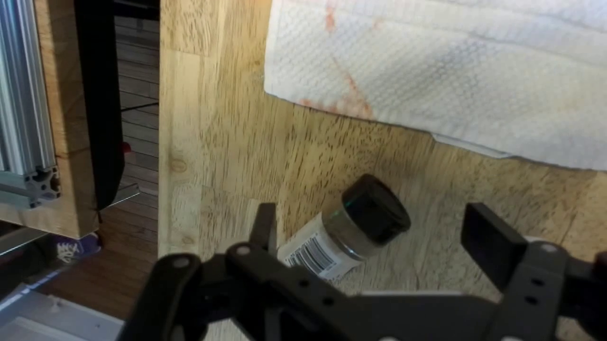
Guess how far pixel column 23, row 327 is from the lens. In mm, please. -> 1671 mm
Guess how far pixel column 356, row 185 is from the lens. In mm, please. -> 226 mm
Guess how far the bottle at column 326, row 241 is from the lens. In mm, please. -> 224 mm
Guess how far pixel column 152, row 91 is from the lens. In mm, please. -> 1310 mm
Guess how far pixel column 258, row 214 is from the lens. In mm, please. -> 140 mm
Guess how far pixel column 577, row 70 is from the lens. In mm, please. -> 196 mm
